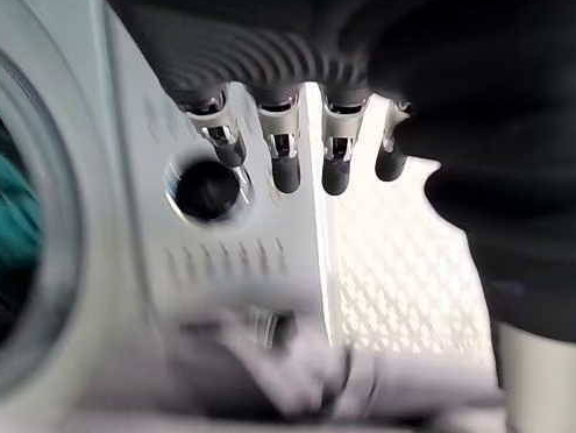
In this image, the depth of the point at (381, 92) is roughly 7 centimetres.
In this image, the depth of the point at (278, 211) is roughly 24 centimetres.
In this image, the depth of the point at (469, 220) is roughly 6 centimetres.
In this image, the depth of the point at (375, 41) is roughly 6 centimetres.
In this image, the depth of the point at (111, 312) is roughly 26 centimetres.
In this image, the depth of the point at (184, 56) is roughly 8 centimetres.
